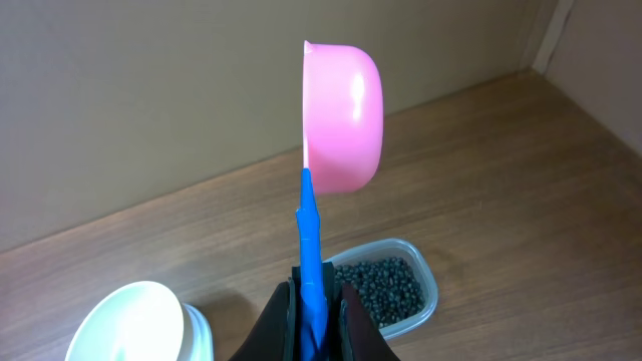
Question: wondering how long the pink scoop is
A rough figure will do. Write numbers in words.
Answer: Seven centimetres

Question: Not the length, the width: how wide is the pink scoop? A rough figure will do. Write numbers in words.
Answer: Three centimetres

Question: Tell me the distance from the viewpoint to the pink scoop. A rough figure will do. Write numbers in words.
Answer: Fourteen centimetres

